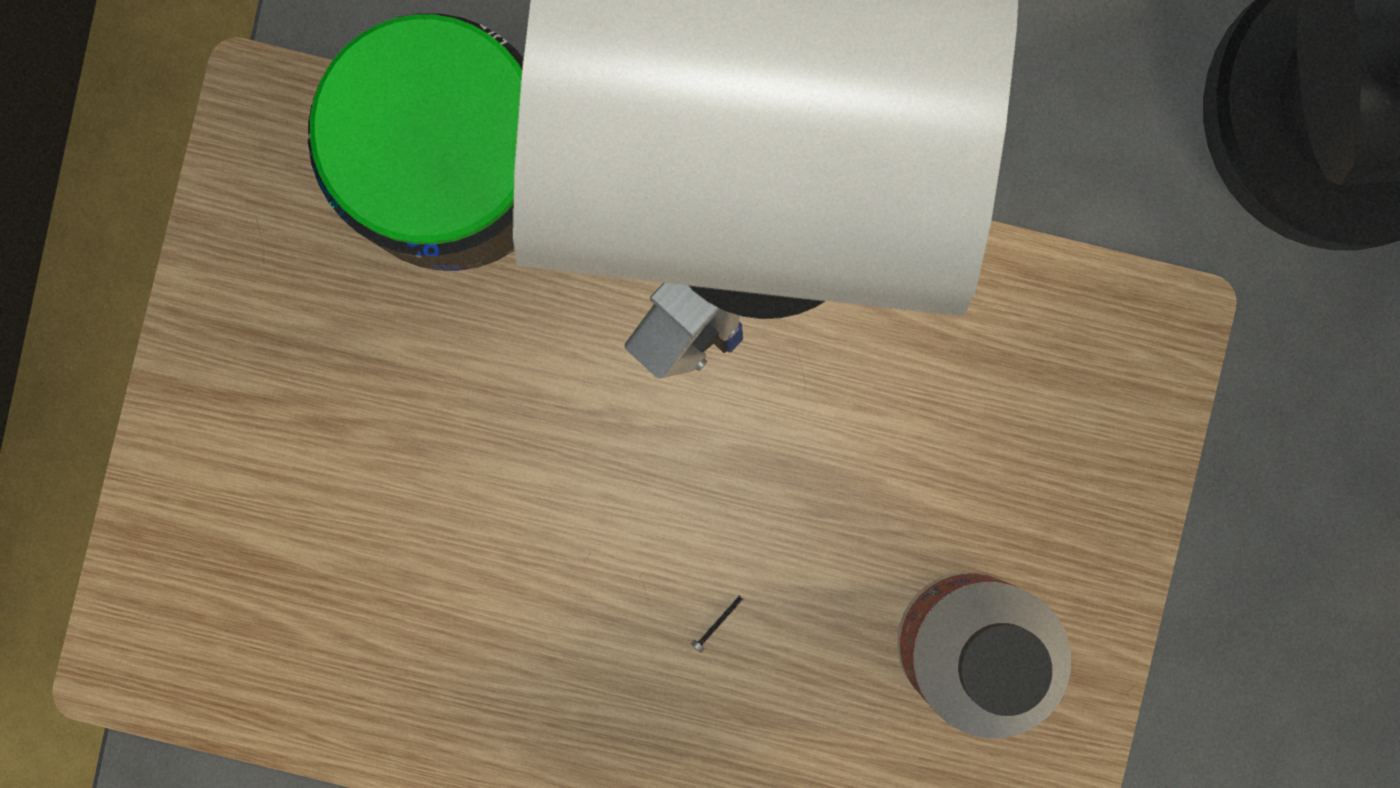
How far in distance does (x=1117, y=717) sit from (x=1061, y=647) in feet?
0.36

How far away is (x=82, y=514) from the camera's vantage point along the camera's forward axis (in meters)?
1.96

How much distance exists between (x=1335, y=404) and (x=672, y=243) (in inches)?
18.26

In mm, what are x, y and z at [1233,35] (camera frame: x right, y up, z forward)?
(197, 132, 988)

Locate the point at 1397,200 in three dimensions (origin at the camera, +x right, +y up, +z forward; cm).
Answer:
(25.7, 7.1, 98.4)

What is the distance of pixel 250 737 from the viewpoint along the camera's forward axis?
1012 millimetres

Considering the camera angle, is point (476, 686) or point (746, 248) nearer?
point (746, 248)

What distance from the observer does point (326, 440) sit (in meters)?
1.01

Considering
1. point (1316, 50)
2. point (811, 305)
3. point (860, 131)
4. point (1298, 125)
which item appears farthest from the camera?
point (1298, 125)

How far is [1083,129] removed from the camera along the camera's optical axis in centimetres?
101.9

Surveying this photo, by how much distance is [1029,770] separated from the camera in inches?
39.85

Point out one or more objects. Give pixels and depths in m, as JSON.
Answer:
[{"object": "bottle", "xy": [984, 654], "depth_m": 0.882}, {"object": "bolt", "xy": [717, 624], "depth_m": 1.010}]

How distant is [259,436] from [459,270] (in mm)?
99

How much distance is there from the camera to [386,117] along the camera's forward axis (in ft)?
2.99

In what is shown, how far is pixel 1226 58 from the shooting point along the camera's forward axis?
0.99 metres

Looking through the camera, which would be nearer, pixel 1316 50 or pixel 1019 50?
pixel 1316 50

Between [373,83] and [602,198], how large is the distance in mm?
314

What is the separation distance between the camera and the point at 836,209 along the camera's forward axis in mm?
614
